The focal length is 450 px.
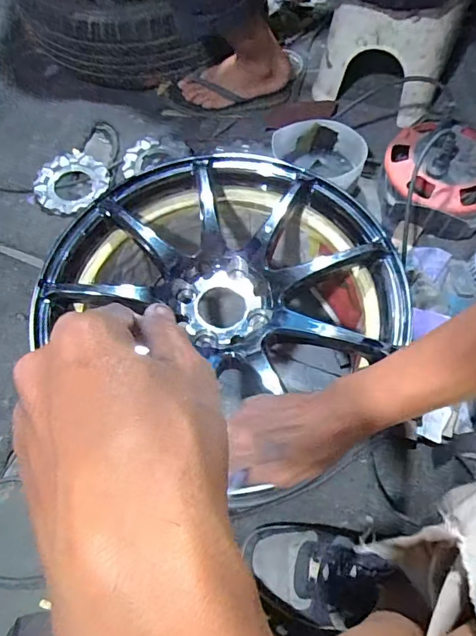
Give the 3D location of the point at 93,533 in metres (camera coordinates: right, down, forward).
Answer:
(-0.037, 0.056, 0.117)

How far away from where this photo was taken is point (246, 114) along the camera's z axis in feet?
3.00

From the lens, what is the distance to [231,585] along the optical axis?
0.375ft

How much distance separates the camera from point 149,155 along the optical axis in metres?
0.88

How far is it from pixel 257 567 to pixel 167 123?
813 millimetres

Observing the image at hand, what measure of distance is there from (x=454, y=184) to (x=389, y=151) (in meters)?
0.13

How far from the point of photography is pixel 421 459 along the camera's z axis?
2.096ft

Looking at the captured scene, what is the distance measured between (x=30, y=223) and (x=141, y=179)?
1.047ft

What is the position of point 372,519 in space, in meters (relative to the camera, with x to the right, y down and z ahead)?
(0.178, 0.267, 0.602)

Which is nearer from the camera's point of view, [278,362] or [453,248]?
[278,362]

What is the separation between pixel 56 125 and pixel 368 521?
911mm

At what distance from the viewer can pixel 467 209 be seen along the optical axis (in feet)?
2.43

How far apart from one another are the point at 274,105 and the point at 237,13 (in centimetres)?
19.3

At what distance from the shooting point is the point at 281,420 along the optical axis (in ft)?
1.24

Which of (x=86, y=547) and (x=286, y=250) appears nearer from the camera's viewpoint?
(x=86, y=547)

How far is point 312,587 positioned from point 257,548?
0.249 feet

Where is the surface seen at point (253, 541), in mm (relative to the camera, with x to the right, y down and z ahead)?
(19, 280, 570)

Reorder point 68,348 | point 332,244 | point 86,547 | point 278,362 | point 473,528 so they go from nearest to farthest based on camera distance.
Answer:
1. point 86,547
2. point 68,348
3. point 473,528
4. point 332,244
5. point 278,362

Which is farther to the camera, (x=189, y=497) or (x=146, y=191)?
(x=146, y=191)

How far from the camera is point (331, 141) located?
858 millimetres

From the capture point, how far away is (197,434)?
0.460 ft

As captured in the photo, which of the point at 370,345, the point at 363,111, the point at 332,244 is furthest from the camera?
the point at 363,111

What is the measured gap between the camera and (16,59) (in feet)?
3.21
